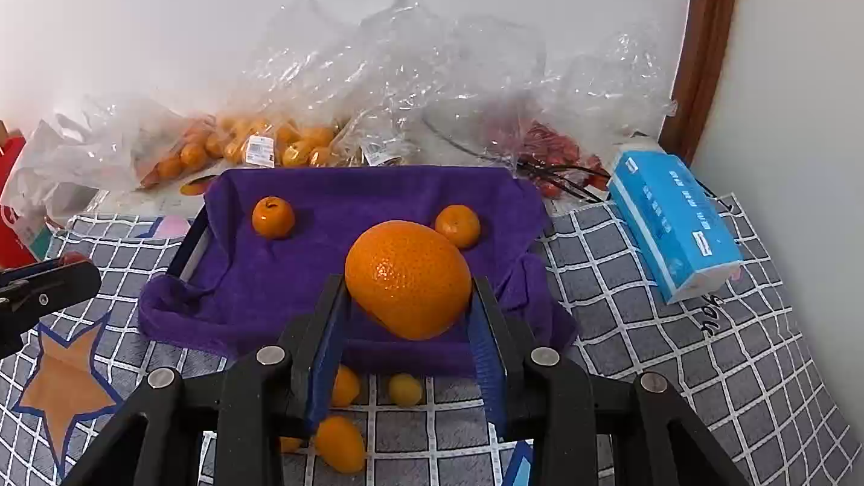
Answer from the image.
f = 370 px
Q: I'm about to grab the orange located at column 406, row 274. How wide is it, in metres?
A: About 0.039 m, judging by the image.
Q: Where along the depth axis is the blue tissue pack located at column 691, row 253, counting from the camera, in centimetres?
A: It's about 24.6 cm away.
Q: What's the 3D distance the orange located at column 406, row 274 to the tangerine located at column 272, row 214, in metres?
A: About 0.274 m apart.
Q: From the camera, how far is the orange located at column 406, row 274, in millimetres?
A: 104 mm or so.
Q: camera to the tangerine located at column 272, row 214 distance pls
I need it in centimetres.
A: Close to 34.5 cm.
